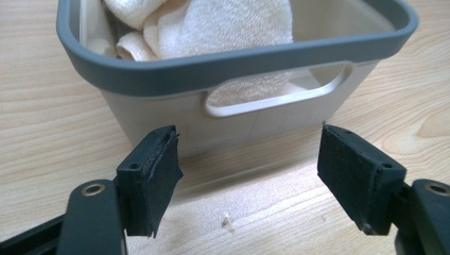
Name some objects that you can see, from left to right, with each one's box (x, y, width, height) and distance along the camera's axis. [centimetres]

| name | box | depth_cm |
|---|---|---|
| gray plastic basket | [56, 0, 362, 156] | 10.8 |
| white towel | [116, 32, 42, 30] | 17.9 |
| white towel | [143, 0, 150, 106] | 15.3 |

